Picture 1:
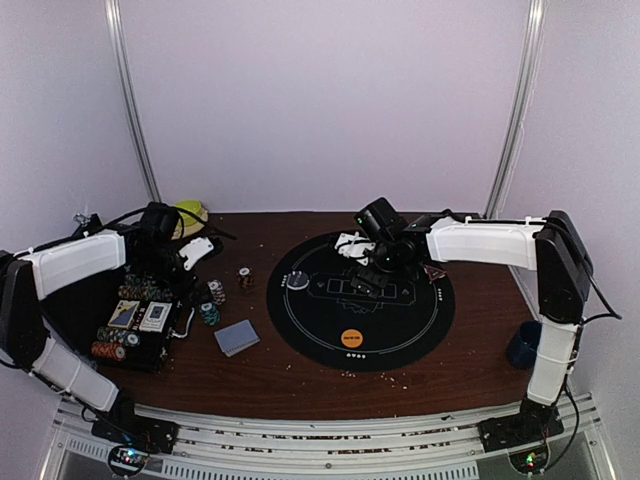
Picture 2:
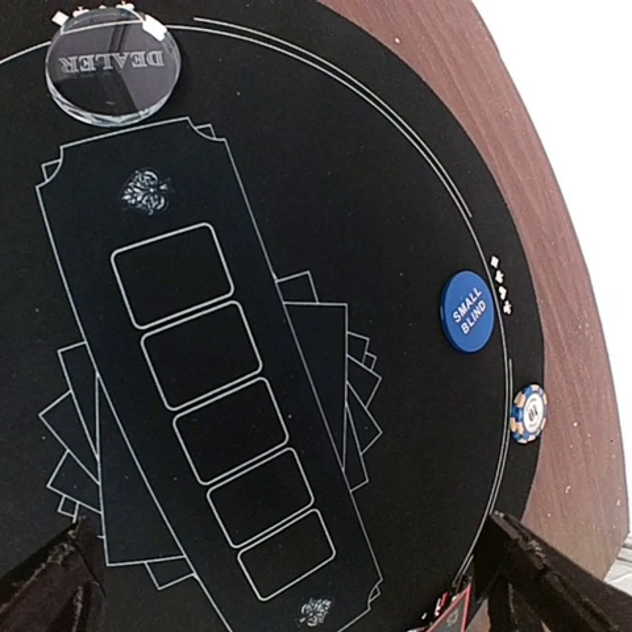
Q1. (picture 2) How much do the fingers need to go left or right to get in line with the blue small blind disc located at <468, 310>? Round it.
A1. right by 11 centimeters

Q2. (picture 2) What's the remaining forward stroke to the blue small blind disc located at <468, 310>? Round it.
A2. 17 centimeters

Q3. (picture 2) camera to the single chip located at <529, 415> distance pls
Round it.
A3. 28 centimeters

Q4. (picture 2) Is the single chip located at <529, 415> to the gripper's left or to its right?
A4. right

